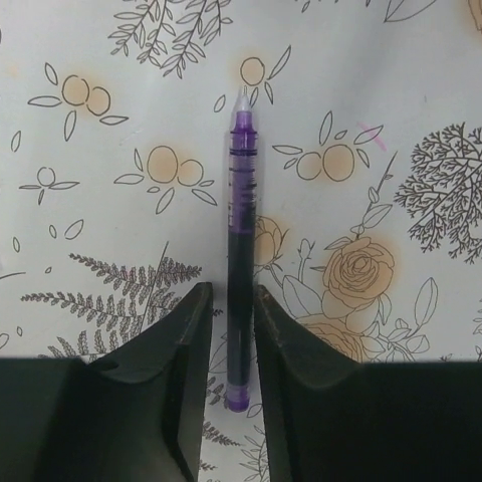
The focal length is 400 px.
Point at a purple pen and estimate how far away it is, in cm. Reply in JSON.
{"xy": [243, 151], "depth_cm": 13.1}
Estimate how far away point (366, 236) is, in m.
0.145
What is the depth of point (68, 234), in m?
0.145
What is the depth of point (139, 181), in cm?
13.9
